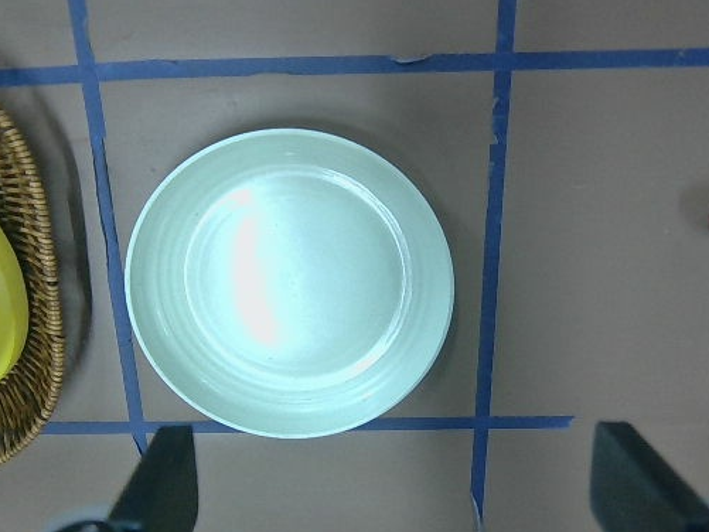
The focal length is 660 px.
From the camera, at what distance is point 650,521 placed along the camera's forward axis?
117 millimetres

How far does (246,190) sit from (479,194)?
139 millimetres

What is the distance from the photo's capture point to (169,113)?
15.21 inches

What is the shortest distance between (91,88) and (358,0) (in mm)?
161

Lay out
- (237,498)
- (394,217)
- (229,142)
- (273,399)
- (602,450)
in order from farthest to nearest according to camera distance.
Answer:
(237,498)
(273,399)
(394,217)
(229,142)
(602,450)

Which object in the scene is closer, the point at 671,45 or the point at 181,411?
the point at 671,45

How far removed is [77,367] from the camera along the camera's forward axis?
0.44 m

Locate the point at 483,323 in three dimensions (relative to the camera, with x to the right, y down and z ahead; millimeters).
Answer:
(84, 37, 431)

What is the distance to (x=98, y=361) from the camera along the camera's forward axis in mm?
438

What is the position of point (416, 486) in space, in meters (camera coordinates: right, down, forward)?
(0.044, 0.158, 0.472)

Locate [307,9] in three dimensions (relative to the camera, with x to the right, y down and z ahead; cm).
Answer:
(-2.6, -14.2, 36.9)

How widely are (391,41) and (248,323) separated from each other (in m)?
0.19

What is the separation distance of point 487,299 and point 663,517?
0.32 m

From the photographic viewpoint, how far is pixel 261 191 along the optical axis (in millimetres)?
393

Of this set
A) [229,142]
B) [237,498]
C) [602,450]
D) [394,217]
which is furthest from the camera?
[237,498]

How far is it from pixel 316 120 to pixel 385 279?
0.10 metres

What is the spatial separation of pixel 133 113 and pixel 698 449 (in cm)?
43.5

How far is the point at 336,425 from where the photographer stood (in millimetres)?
427

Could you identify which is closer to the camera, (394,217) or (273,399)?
(394,217)

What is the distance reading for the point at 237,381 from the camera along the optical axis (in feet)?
1.40

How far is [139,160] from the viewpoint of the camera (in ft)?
1.29

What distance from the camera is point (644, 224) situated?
16.15 inches

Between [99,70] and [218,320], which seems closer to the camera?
[99,70]
